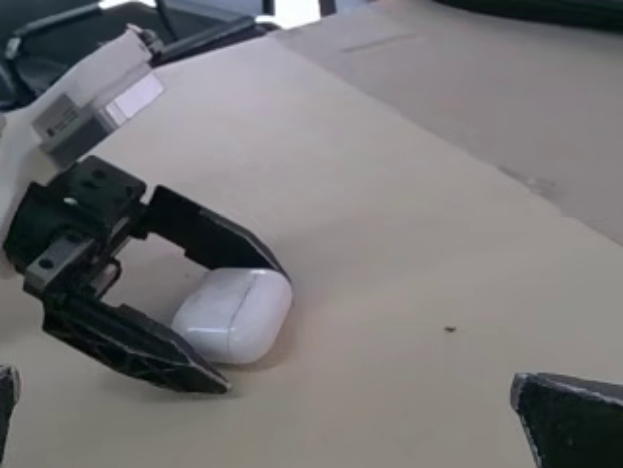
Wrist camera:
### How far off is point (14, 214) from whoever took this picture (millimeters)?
288

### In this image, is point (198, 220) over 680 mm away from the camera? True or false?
false

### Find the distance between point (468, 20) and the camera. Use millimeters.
627

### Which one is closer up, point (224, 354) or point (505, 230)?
point (224, 354)

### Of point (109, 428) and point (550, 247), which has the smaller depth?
point (109, 428)

